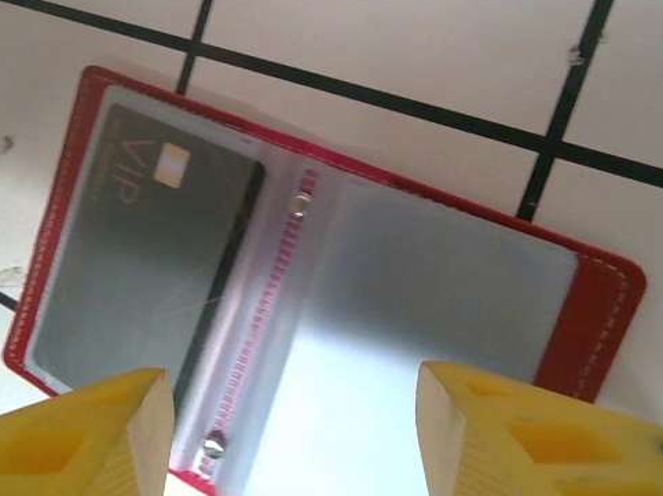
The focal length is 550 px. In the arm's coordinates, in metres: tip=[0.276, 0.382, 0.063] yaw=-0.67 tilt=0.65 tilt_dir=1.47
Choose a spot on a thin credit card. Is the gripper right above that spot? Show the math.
Thin credit card: pixel (162, 209)
Where the gripper would land: (361, 342)
Gap right in the picture ≈ -0.053 m
Gap up in the picture ≈ 0.035 m
Picture right, in the arm's axes = (cos(yaw), sin(yaw)) = (cos(-0.67), sin(-0.67)) = (0.784, -0.621)
Picture up, in the arm's axes = (-sin(yaw), cos(yaw)) = (0.621, 0.784)
Move = gap right * picture right + gap up * picture up = -0.053 * (0.784, -0.621) + 0.035 * (0.621, 0.784) = (-0.020, 0.060) m
New position = tip + move = (0.276, 0.382) + (-0.020, 0.060) = (0.256, 0.442) m
Length of the move = sqrt((-0.020)^2 + 0.060^2) = 0.063 m
Lined up (within 0.02 m)? 0.063 >= 0.02, so no
